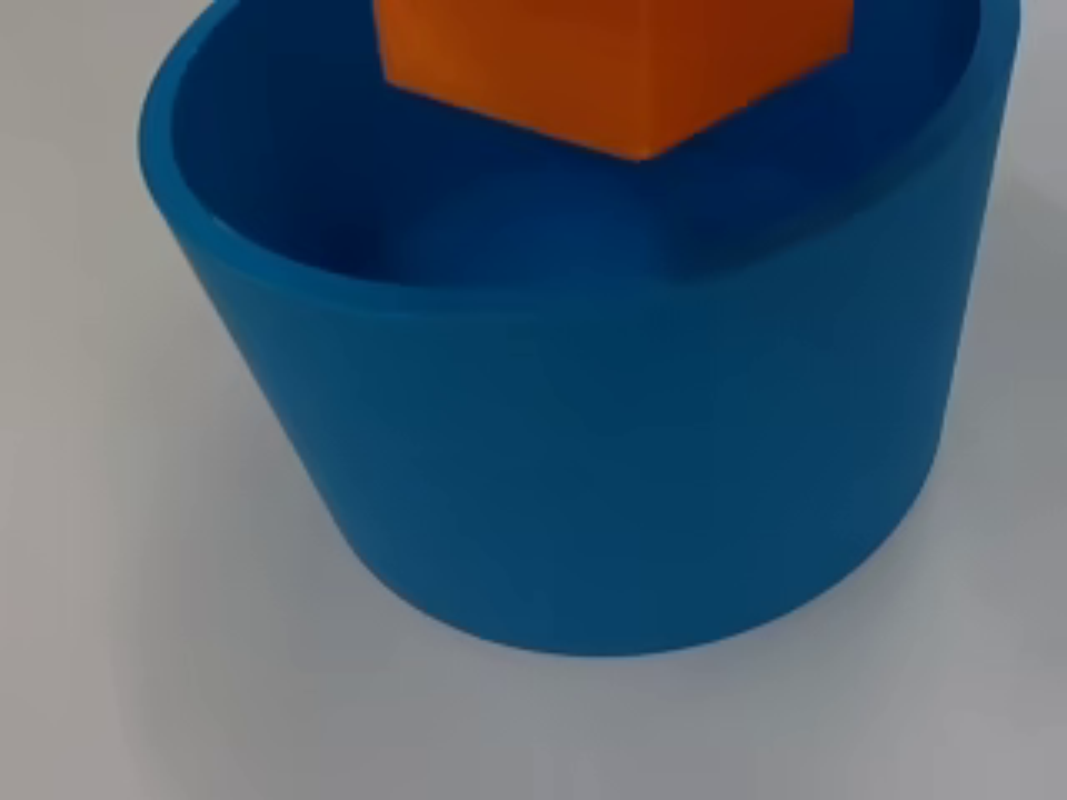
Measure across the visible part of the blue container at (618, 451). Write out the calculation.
True span: about 14.3 cm
Opposite edges: (228, 328), (961, 328)
Apparent span = 961 - 228 = 733 px
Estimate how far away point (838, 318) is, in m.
0.16
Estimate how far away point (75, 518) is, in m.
0.27
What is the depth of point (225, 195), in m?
0.22
